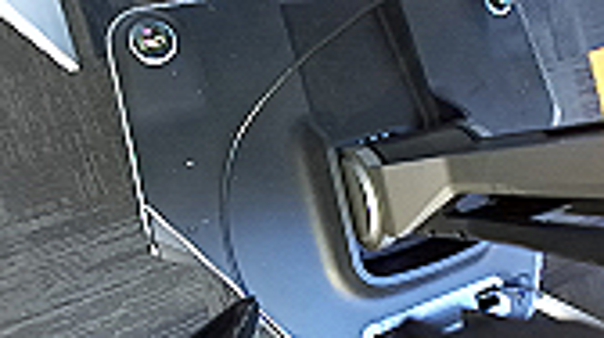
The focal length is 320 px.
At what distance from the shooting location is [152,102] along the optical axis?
38.3 centimetres

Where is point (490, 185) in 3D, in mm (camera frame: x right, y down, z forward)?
(135, 5, 225)

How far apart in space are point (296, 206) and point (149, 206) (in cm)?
17.1

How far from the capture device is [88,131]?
0.63 m

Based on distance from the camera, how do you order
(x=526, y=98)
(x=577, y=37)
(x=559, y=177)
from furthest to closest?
(x=577, y=37), (x=526, y=98), (x=559, y=177)

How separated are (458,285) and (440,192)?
9.45 inches

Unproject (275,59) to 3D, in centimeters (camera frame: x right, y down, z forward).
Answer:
(-3.0, -15.8, 42.7)

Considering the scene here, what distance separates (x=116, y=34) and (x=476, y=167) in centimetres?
41.1

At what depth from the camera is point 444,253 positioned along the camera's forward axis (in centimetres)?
43.1

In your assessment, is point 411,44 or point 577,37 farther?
point 577,37

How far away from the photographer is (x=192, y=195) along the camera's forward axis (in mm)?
376

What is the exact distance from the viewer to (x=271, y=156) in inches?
15.93

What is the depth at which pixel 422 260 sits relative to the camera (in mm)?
424

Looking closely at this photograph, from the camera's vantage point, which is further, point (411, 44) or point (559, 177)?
point (411, 44)

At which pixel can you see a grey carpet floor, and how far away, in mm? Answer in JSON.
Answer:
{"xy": [62, 181], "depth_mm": 619}

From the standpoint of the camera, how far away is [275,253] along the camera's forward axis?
15.27 inches

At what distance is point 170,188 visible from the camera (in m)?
0.37

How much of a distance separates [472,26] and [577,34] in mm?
692
